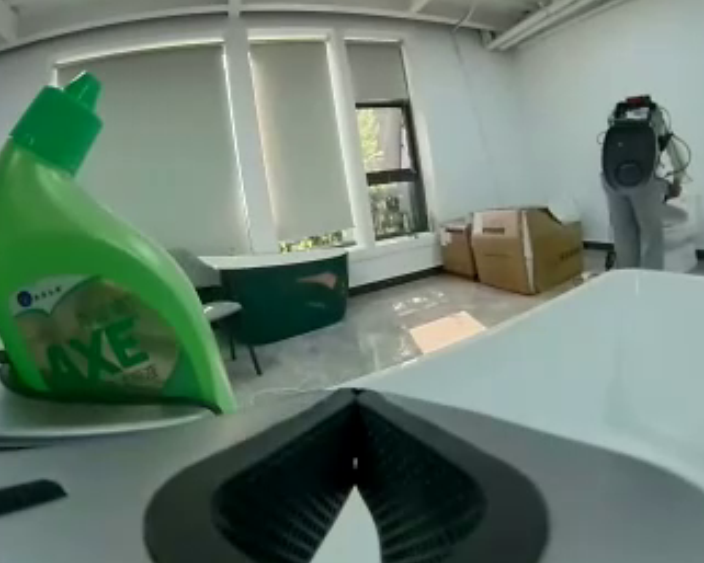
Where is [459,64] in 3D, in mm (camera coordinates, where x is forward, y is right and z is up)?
(3079, 1212, 2388)

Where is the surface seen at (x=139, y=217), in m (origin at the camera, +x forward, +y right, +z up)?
(2.458, -1.795, 0.494)

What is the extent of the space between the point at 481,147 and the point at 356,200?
159.4cm

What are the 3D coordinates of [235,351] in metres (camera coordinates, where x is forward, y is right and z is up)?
(2.192, -0.789, -0.490)

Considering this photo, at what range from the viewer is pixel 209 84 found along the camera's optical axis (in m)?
2.418

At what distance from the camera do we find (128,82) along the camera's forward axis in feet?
7.196

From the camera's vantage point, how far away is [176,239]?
8.512ft

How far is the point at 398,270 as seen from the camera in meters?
3.190

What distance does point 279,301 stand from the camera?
220.7 centimetres

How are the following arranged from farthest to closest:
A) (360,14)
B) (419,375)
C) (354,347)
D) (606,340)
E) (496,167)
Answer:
(496,167)
(360,14)
(354,347)
(606,340)
(419,375)

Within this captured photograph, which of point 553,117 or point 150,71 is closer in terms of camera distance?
point 150,71

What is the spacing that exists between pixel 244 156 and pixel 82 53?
1766 mm

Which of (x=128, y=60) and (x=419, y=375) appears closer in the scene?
(x=419, y=375)

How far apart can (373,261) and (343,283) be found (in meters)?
0.682

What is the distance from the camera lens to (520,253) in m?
2.260

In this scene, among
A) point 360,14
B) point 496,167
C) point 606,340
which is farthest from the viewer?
point 496,167

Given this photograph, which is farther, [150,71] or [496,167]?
[496,167]

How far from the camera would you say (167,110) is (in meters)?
2.357

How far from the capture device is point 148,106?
2.297 meters

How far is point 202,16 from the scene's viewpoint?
7.175 feet

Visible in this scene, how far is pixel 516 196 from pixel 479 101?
3.862 feet

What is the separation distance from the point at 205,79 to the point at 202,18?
1.900 ft

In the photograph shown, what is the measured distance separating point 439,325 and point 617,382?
4.334 feet
